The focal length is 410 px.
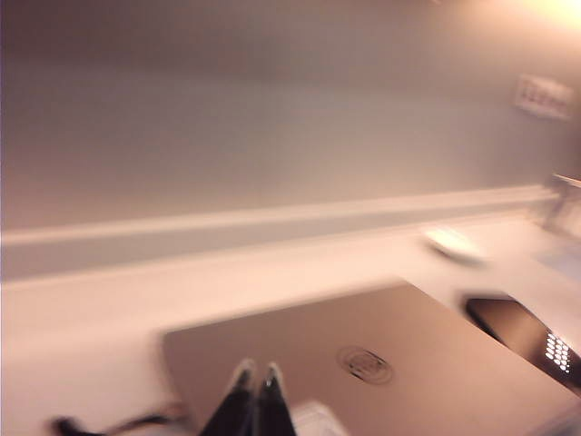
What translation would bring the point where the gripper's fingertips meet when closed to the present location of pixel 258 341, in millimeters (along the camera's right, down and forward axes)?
(-28, 77, 290)

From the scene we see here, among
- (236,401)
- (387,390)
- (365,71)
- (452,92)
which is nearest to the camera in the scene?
(236,401)

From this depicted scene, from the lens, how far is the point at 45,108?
42.3cm

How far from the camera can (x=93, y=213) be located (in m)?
0.490

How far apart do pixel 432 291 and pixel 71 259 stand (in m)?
0.458

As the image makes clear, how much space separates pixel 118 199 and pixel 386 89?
0.424 m

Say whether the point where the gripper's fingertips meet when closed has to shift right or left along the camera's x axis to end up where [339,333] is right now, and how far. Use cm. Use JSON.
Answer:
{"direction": "right", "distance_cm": 5.1}

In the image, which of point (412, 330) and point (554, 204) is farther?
point (554, 204)

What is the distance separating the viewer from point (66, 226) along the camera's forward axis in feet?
1.574

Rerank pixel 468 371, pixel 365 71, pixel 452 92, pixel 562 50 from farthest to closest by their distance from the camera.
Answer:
pixel 562 50, pixel 452 92, pixel 365 71, pixel 468 371

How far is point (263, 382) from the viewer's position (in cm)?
33.9

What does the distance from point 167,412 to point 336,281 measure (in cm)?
29.3

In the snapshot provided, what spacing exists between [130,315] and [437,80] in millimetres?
592

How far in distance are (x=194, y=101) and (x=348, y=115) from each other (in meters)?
0.240

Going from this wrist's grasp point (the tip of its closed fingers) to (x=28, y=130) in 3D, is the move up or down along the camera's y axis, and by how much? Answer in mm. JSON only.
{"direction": "up", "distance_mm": 129}

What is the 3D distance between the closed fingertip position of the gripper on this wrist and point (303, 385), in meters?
0.266

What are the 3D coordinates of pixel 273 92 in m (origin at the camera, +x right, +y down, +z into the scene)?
(-0.033, -0.169, 0.548)

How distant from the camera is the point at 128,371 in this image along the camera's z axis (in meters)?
0.360

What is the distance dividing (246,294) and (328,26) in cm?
36.7

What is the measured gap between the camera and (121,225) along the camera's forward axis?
0.508 m

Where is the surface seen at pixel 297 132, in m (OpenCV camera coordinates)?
(-0.001, -0.125, 0.591)

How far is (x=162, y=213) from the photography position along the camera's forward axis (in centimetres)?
53.3

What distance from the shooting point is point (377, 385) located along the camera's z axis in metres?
0.351

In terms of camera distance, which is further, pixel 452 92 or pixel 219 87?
pixel 452 92

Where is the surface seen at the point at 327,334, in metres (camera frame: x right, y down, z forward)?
(0.029, 0.115, 0.409)

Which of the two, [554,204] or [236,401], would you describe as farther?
[554,204]

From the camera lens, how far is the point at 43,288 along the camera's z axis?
458 millimetres
